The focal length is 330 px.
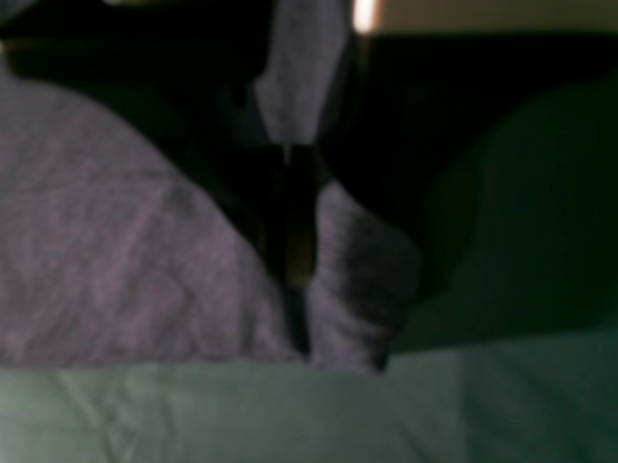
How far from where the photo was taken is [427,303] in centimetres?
11.9

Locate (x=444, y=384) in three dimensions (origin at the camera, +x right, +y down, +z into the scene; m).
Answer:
(0.046, 0.052, 0.115)

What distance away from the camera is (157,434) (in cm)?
17.1

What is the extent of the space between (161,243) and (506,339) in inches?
6.39

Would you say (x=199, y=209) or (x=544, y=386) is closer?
(x=544, y=386)

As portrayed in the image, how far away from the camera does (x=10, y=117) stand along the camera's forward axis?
262 millimetres

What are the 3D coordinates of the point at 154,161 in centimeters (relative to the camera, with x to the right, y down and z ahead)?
(-8.7, -3.9, 18.9)

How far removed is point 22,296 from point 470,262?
274 millimetres

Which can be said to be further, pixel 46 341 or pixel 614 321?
pixel 46 341

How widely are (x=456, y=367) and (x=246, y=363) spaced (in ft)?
0.285

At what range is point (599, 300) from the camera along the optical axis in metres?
0.100

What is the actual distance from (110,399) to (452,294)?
186mm

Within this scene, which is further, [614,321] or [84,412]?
[84,412]

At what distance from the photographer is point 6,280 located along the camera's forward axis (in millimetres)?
244

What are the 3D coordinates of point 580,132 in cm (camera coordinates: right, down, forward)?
(8.2, -3.0, 10.5)

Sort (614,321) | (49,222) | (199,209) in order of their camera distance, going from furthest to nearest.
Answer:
(49,222), (199,209), (614,321)

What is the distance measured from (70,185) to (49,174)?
0.026m

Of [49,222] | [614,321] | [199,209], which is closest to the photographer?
[614,321]

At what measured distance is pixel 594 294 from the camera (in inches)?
3.95

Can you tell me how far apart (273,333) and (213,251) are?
0.175 feet

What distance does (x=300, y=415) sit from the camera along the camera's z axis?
138 millimetres

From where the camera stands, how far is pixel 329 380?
13.3 centimetres

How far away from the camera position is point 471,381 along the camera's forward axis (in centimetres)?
11.2
